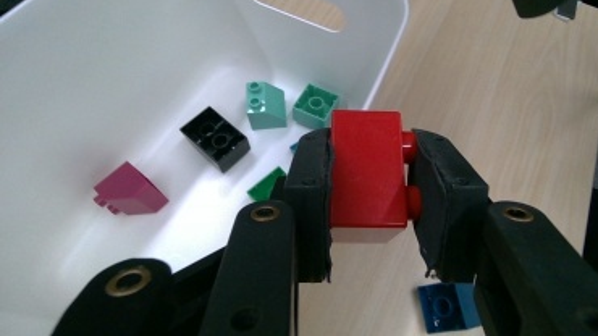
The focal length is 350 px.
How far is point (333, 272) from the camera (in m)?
0.269
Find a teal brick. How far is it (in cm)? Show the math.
Location: (265, 97)
Opposite edges: (266, 83), (266, 128)
Span in the image = 128 - 83 = 45 px
Physical span ~ 4.0 cm
Distance = focal length * physical span / span in the image = 350 * 4.0 / 45 = 31.1 cm
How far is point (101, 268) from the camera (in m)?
0.253
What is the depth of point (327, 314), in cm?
25.5
